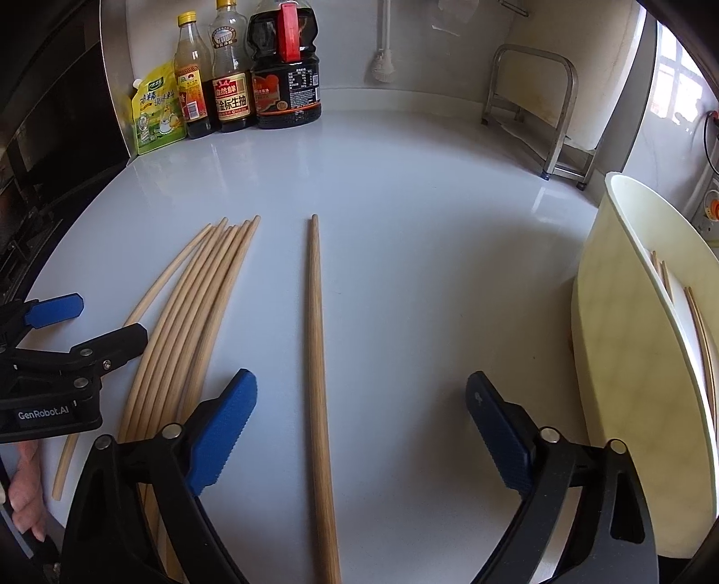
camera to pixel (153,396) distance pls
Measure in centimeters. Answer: around 10.3 centimeters
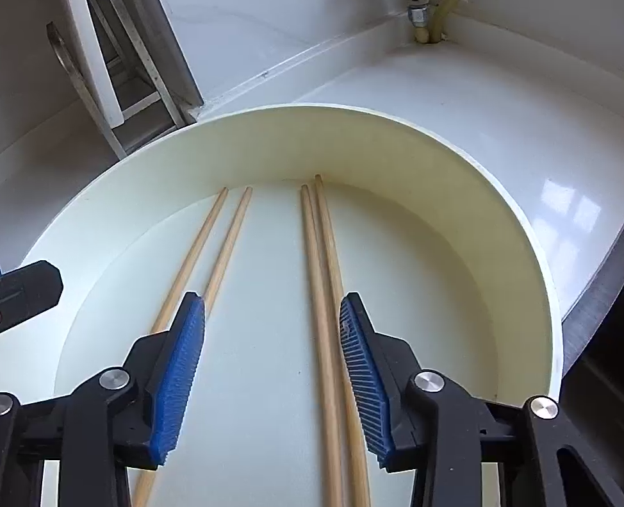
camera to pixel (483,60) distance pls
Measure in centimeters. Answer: around 37.5 centimeters
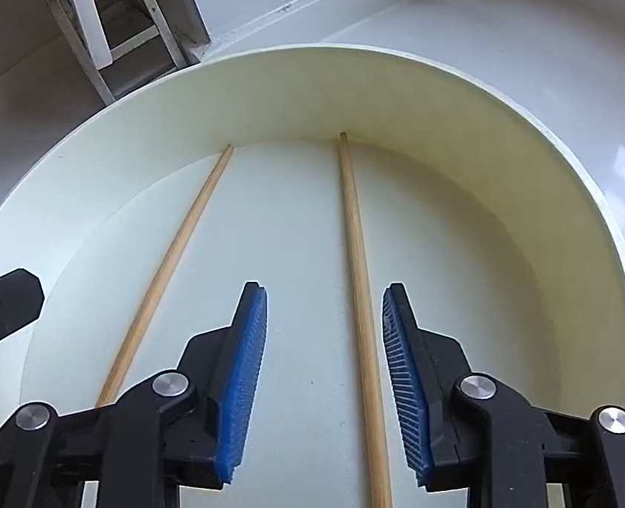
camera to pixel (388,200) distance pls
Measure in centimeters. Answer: around 21.9 centimeters
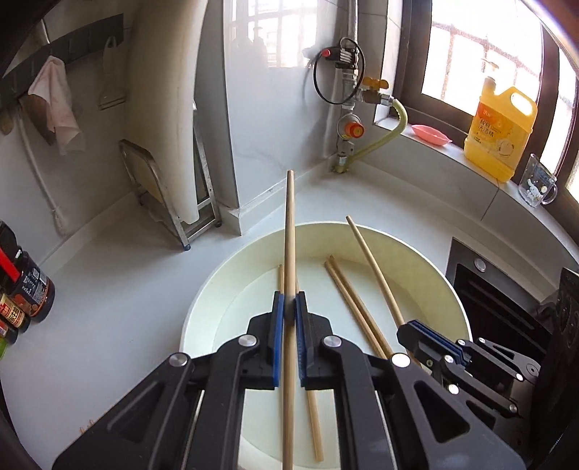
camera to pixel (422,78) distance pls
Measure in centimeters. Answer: around 37.5 centimeters
